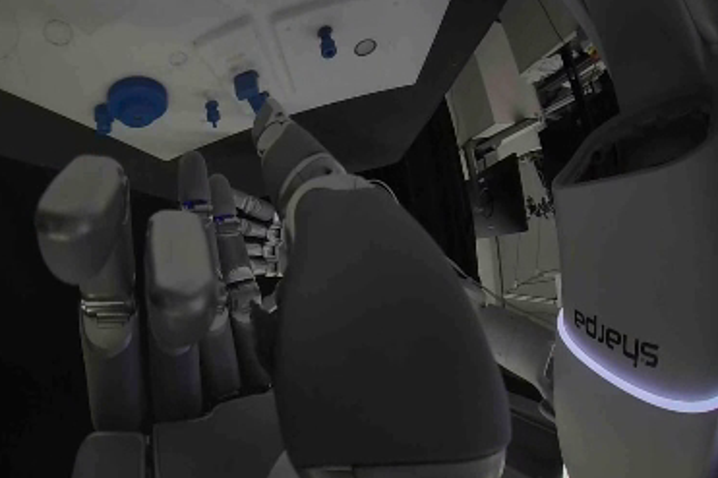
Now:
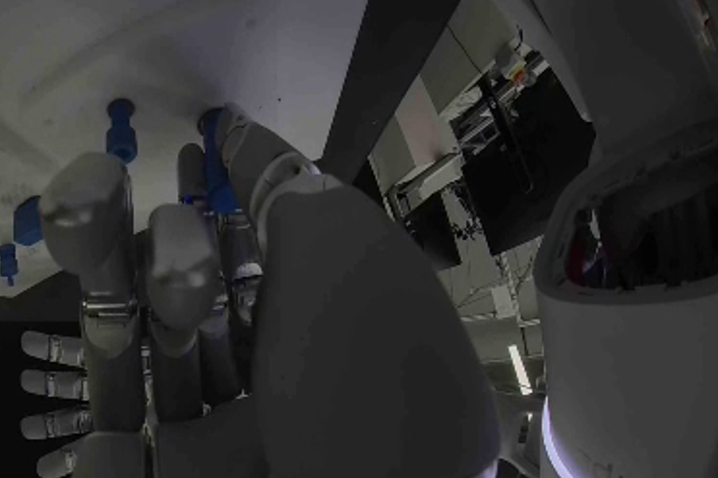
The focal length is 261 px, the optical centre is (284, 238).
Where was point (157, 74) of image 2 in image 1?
[348, 17]
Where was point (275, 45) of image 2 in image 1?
[404, 13]
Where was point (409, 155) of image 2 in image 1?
[489, 110]
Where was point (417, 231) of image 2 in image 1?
[488, 189]
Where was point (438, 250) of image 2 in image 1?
[506, 212]
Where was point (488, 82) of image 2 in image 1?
[569, 52]
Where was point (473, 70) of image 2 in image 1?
[555, 37]
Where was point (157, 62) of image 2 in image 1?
[350, 12]
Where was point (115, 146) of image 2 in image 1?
[326, 49]
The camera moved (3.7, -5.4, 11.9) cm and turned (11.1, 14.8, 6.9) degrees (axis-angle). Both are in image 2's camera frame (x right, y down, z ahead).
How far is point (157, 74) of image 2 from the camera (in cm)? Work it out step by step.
Match in image 1: (348, 17)
Lens distortion: too large to triangulate
Depth ~ 9.1 cm
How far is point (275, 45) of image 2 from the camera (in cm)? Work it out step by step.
Match in image 1: (404, 13)
Lens distortion: too large to triangulate
Depth ~ 10.5 cm
